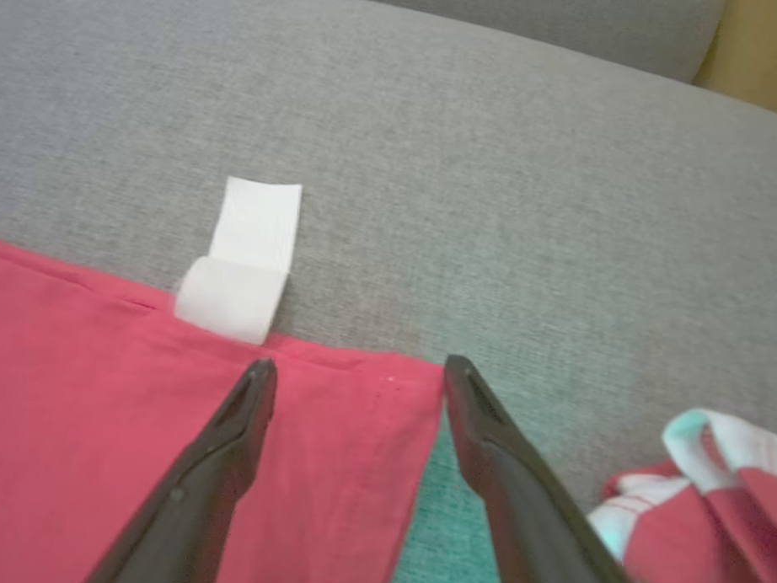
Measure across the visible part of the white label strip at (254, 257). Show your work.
Real size ≈ 2.7 cm
Endpoints: (210, 242), (290, 270)
Size in pixels = √((290 − 210)² + (270 − 242)²) = 85 px
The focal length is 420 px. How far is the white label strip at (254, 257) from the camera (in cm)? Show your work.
Distance = focal length × real size ÷ size in pixels = 420 × 2.7 ÷ 85 = 13.3 cm
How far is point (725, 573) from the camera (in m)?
0.081
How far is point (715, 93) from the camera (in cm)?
21.8
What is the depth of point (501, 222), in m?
0.149
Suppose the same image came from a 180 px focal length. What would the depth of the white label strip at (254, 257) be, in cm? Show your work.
Distance = focal length × real size ÷ size in pixels = 180 × 2.7 ÷ 85 = 5.7 cm
